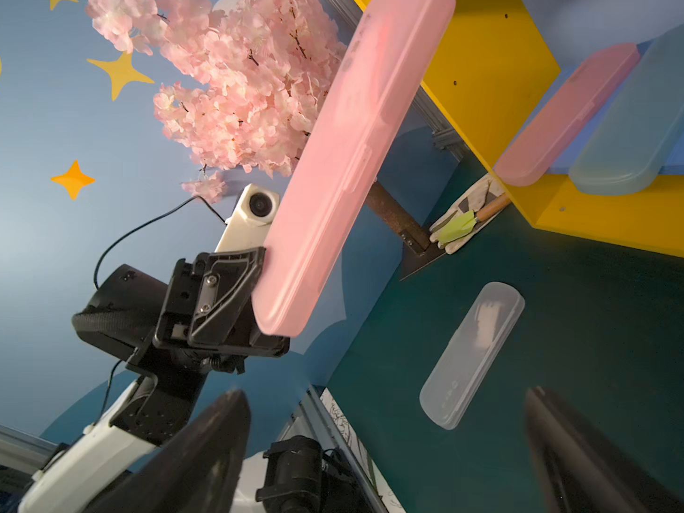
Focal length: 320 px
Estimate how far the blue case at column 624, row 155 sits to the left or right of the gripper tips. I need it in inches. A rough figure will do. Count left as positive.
-9
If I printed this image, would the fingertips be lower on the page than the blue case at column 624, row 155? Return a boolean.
True
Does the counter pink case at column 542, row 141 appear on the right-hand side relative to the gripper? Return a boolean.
True
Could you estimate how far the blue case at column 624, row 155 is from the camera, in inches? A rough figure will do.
12
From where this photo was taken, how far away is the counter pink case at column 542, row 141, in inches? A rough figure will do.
16
